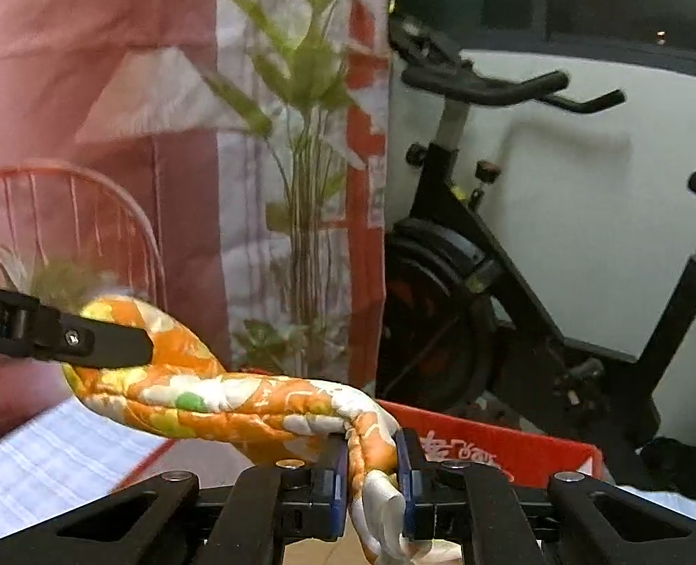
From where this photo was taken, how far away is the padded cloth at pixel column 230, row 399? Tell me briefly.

It's roughly 0.153 m from the lens.

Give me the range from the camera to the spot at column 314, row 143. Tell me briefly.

It's about 0.895 m away.

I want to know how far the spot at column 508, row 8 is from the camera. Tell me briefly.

Depth: 1.293 m.

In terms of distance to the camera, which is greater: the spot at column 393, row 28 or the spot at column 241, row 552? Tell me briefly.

That's the spot at column 393, row 28.

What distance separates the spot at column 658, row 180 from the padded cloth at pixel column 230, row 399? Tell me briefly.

1.163 m

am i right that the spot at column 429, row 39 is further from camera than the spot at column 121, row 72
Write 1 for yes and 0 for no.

1

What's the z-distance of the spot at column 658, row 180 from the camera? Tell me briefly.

That's 1.012 m.

